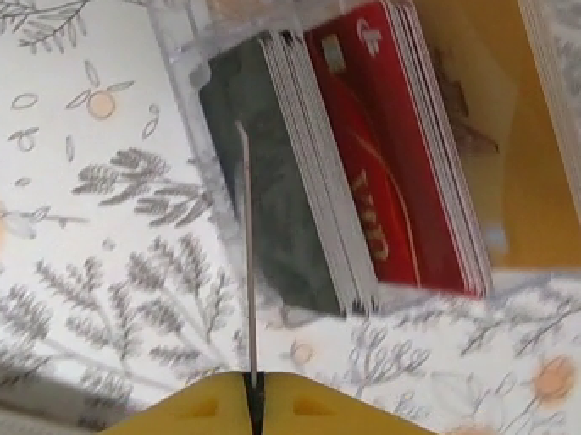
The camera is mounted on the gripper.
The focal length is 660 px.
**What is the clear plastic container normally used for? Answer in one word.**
Storage

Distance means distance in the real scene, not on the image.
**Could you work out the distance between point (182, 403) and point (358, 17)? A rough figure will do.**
133 millimetres

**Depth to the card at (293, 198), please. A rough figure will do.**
199 millimetres

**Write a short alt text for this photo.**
Dark green and red cards in a clear holder on a plant-patterned surface, seen past a yellow gripper.

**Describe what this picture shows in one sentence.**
A clear container holding a stack of dark green cards and a stack of red cards sits on a white surface printed with plants, with a yellow gripper and a thin metal rod in front of it.

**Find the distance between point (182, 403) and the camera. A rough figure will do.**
82 millimetres

